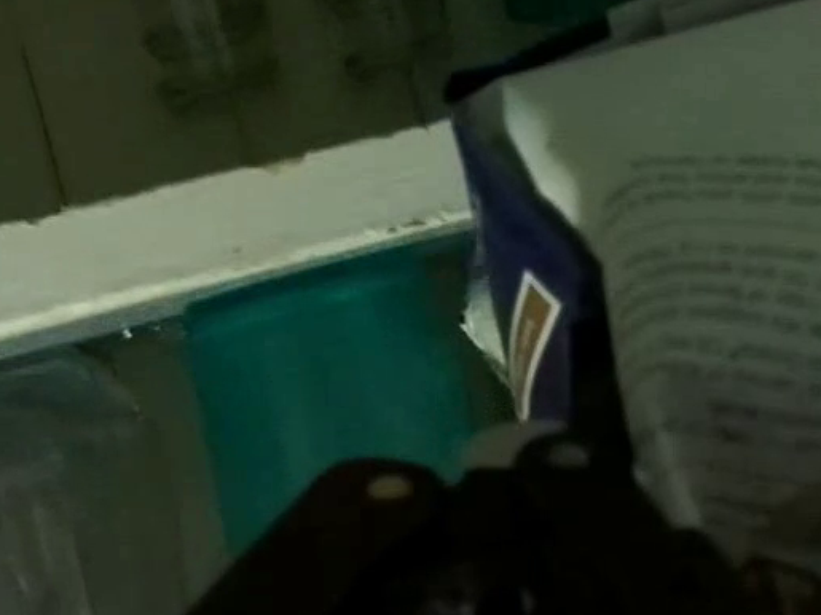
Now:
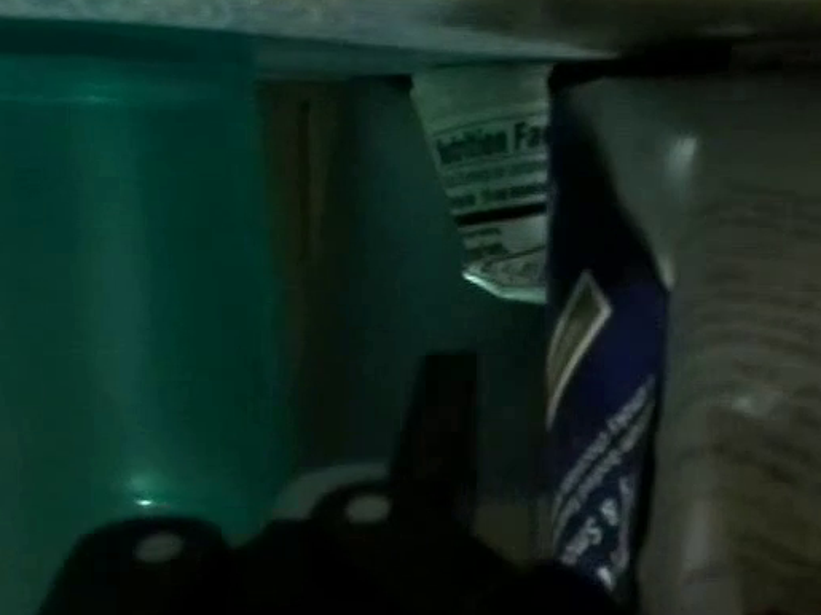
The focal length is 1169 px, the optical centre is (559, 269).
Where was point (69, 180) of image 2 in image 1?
[345, 341]
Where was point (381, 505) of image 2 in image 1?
on the gripper
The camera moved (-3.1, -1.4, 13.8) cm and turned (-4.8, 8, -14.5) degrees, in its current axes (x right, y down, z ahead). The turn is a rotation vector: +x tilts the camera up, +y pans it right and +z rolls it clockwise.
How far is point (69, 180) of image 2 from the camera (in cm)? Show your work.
In image 1: (345, 341)
Lens distortion: small
Without the rotation = (345, 341) rotated by (4.8, -8, 14.5) degrees = (173, 166)
Disparity in x = 173 − 69 = 104 px
Pixels from centre = 173 − 559 = -386 px
Depth = (focal length × move right − pixels from centre × move ahead) / disparity = (1169 × (-3.1) − (-386) × 13.8) / 104 = (-3623.9 − (-5326.8)) / 104 = 1702.9 / 104 = 16.4 cm
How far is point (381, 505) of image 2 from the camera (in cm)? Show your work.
In image 1: it moves with the camera, so can't triangulate
Estimated depth ≈ 11.5 cm
